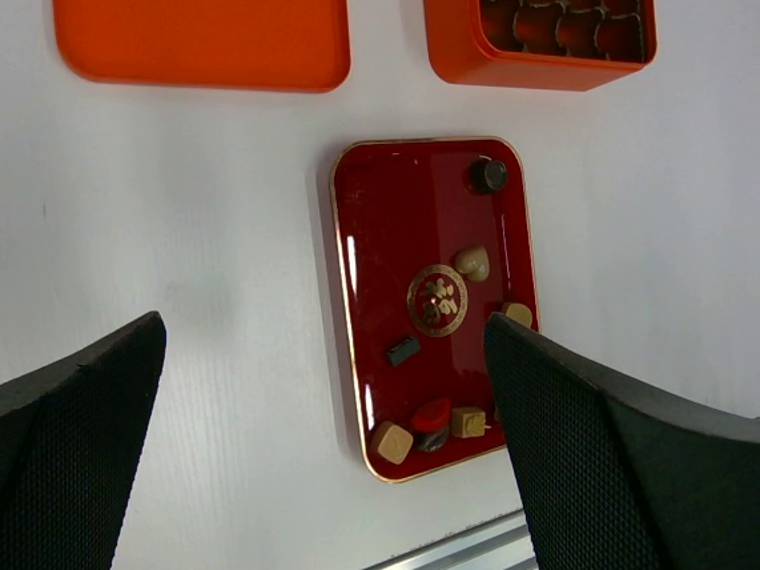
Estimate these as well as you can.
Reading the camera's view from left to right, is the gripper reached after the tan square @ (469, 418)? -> no
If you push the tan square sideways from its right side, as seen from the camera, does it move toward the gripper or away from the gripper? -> toward the gripper
